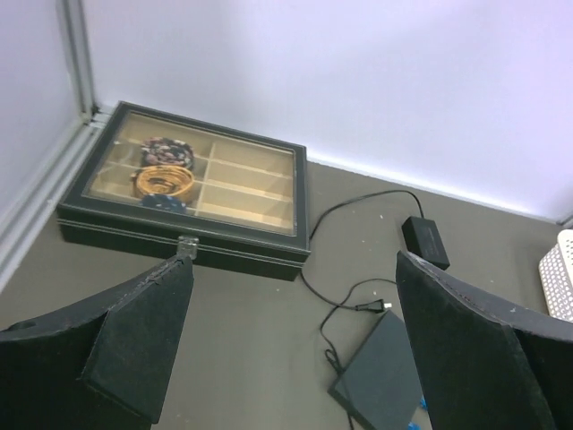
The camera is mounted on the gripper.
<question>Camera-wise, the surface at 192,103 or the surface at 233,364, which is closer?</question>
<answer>surface at 233,364</answer>
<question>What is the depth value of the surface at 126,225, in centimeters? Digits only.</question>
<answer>45.8</answer>
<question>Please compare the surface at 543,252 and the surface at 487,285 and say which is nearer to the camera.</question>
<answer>surface at 487,285</answer>
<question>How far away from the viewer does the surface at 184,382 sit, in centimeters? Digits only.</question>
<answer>41.8</answer>
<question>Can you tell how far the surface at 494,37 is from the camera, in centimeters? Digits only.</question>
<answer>59.1</answer>
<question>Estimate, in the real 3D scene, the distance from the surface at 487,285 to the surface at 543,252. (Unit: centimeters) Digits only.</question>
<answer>23.6</answer>
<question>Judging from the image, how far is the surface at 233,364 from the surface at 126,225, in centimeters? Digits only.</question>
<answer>22.8</answer>
